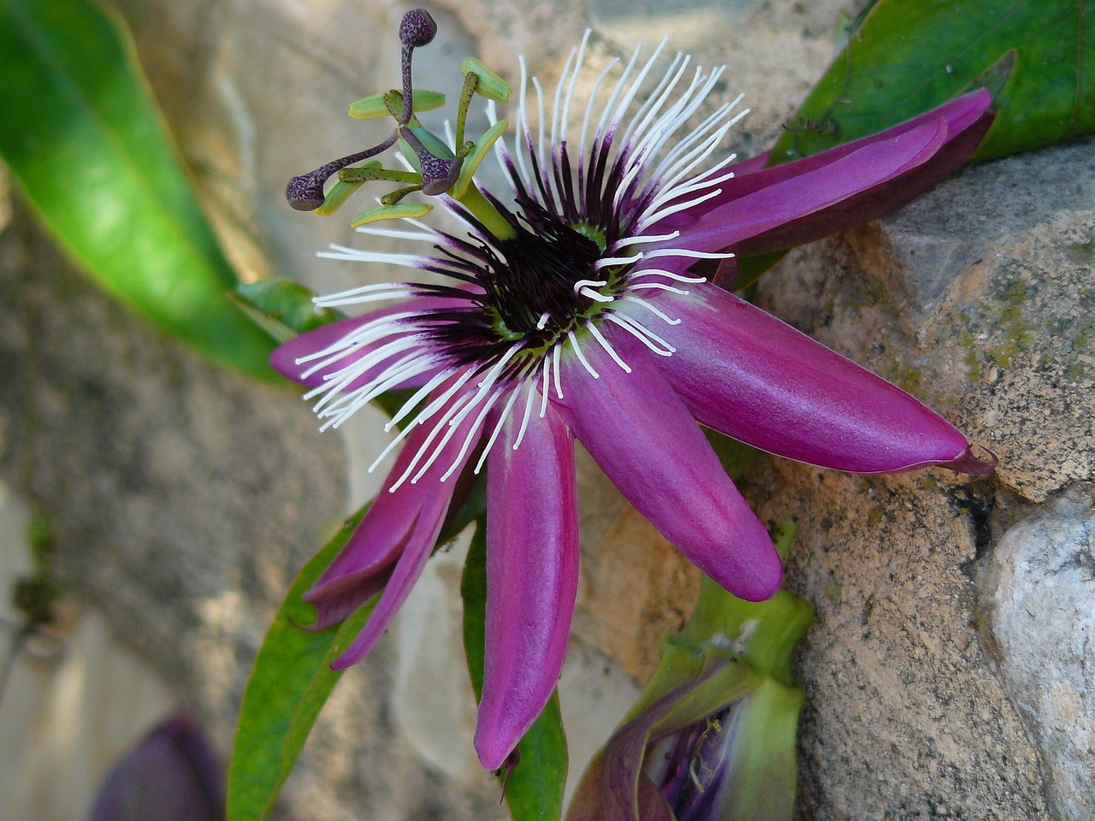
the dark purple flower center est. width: 1.4 centimetres
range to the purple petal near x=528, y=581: 16.0 centimetres
